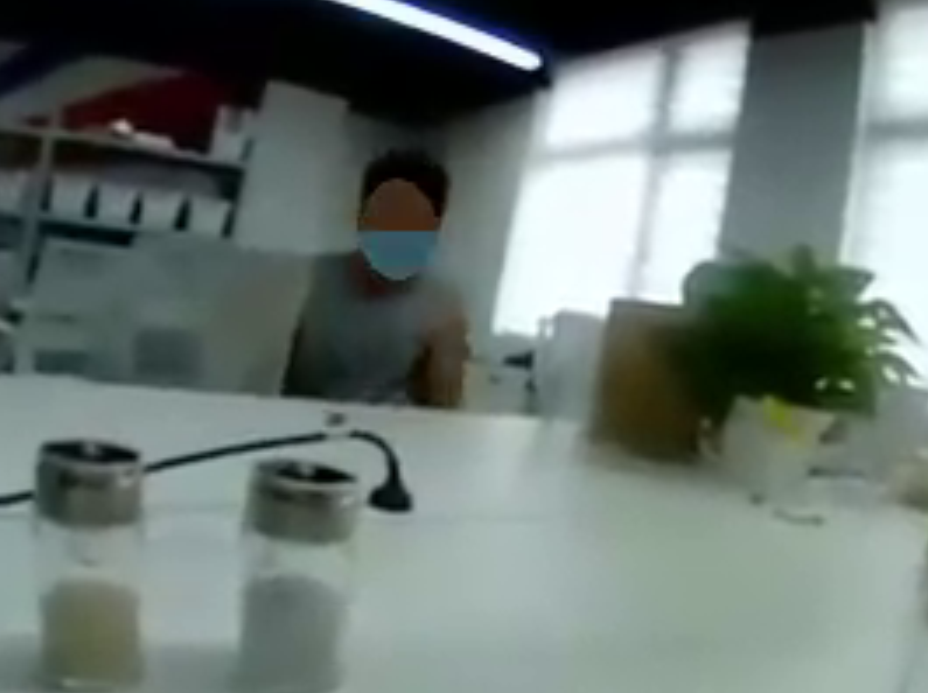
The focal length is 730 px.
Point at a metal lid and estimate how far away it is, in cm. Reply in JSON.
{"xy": [302, 502], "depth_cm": 27.1}
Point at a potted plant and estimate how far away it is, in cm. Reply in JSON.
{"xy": [782, 351], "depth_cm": 105.5}
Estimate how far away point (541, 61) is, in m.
3.986
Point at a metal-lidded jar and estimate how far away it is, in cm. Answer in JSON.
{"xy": [82, 477], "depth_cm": 22.2}
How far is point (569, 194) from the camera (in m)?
4.132
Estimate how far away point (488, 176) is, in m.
4.748
